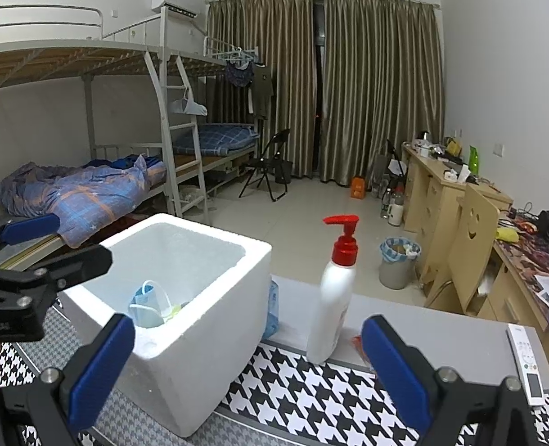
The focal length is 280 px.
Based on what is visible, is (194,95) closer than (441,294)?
No

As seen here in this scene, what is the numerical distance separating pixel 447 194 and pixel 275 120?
2.761 meters

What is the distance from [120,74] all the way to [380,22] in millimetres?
3155

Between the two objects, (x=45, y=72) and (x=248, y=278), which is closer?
(x=248, y=278)

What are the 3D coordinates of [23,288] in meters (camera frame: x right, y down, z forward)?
(-0.115, 0.029, 0.085)

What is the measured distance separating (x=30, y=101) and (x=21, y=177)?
67.8 centimetres

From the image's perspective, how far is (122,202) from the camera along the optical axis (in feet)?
4.412

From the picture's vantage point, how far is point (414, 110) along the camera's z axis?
302.1cm

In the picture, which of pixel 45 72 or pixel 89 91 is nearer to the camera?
pixel 45 72

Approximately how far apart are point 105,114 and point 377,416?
117.10 inches

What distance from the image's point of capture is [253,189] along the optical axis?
130.17 inches

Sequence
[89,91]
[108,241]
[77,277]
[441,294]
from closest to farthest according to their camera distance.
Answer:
[77,277] → [108,241] → [441,294] → [89,91]

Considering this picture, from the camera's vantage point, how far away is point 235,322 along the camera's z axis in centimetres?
24.7

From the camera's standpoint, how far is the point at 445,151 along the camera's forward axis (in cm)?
232.9

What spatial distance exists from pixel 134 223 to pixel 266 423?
1.846 m

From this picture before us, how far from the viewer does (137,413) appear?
0.232 meters

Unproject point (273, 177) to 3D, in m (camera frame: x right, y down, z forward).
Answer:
(-0.004, -0.583, 3.554)

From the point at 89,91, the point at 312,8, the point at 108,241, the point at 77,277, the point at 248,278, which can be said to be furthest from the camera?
the point at 312,8

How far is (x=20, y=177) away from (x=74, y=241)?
0.926 metres

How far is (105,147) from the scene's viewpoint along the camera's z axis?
2099 millimetres

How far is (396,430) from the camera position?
23.0 centimetres

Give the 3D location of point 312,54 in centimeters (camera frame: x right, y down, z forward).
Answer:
(55.0, -222.3, 314.5)

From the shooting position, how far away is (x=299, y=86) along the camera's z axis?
11.073ft
